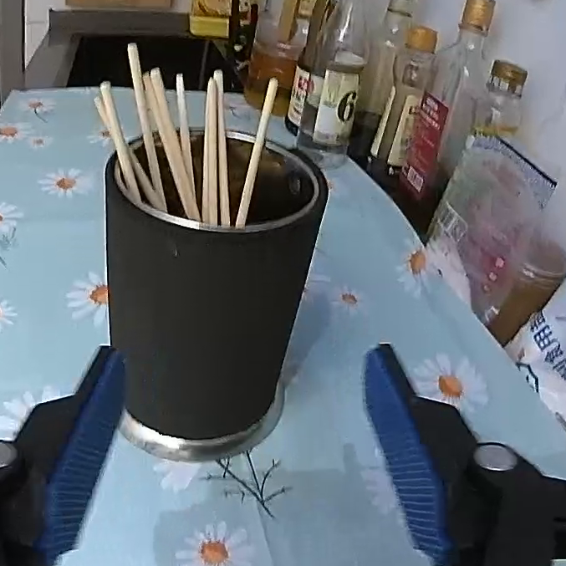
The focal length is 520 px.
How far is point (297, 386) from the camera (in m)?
0.350
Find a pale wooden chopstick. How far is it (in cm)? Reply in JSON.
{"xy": [247, 191], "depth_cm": 28.3}
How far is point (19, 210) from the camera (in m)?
0.478
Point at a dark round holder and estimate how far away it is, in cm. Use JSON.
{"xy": [206, 303], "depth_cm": 22.7}
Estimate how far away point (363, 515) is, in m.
0.267
